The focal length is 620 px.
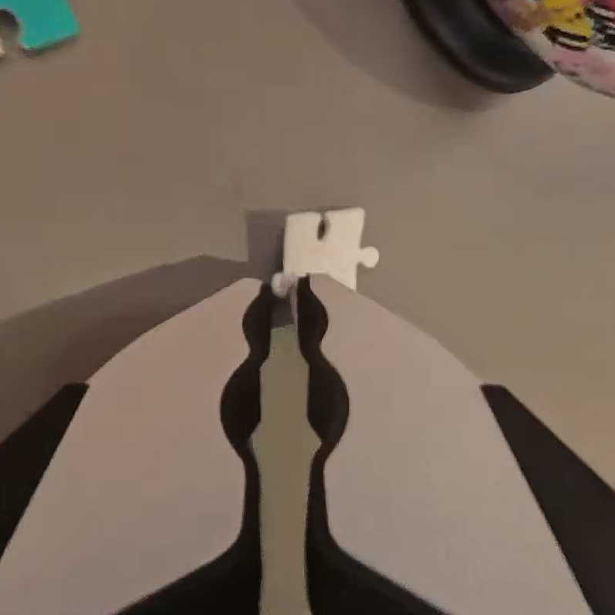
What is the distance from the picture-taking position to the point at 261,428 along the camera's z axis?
15.2 cm

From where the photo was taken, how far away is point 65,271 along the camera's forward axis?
126 millimetres

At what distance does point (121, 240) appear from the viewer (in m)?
0.13

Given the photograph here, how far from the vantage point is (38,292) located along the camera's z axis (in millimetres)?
123

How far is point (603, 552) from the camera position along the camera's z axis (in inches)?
2.77

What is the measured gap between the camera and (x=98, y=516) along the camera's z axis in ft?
0.24

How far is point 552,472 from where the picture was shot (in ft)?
0.27
